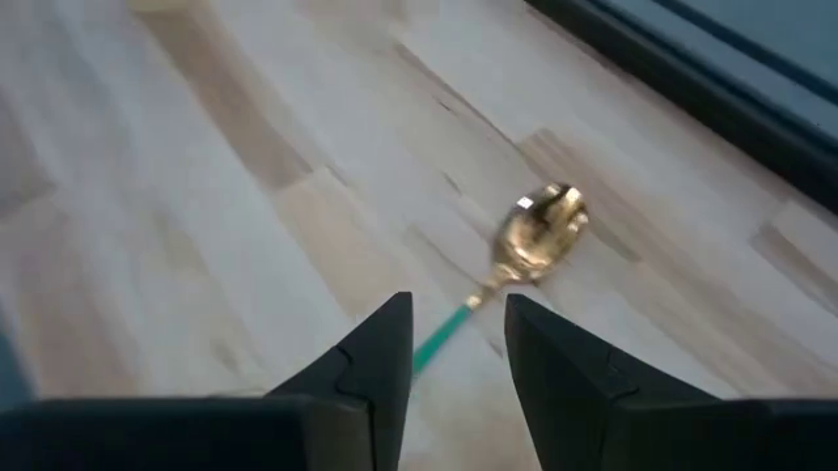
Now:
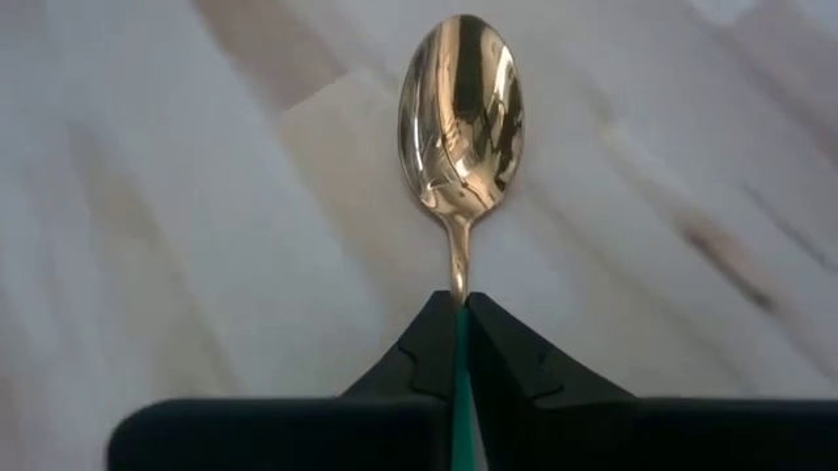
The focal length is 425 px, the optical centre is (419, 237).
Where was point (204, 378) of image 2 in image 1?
[203, 360]
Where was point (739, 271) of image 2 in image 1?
[477, 282]
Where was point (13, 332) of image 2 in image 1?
[90, 347]
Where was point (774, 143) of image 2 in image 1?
[496, 220]
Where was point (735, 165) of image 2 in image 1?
[477, 232]
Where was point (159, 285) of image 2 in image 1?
[177, 314]
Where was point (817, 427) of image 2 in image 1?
on the gripper
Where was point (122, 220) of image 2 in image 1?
[156, 281]
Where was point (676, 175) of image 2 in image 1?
[449, 239]
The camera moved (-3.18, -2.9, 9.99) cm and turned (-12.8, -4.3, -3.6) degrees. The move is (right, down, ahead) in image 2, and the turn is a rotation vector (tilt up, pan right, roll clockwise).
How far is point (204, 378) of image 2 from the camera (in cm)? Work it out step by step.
Same point in image 1: (203, 360)
Lens distortion: small
Corrected for the turn = (203, 360) rotated by (12.8, 4.3, 3.6) degrees = (244, 248)
Parallax in y = 248 - 378 = -130 px
Pixels from centre = 248 - 237 = 11 px
Depth = (focal length · move down - pixels from centre · move ahead) / parallax = (425 · (-2.9) - 11 · 9.99) / (-130) = (-1232.5 - 109.89) / (-130) = -1342.39 / (-130) = 10.3 cm
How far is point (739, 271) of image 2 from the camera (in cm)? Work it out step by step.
Same point in image 1: (477, 282)
Lens distortion: small
Corrected for the turn = (477, 282) rotated by (12.8, 4.3, 3.6) degrees = (510, 191)
Parallax in x = 510 - 739 = -229 px
Pixels from centre = 510 - 419 = 91 px
Depth = (focal length · move right - pixels from centre · move ahead) / parallax = (425 · (-3.18) - 91 · 9.99) / (-229) = (-1351.5 - 909.09) / (-229) = -2260.59 / (-229) = 9.9 cm
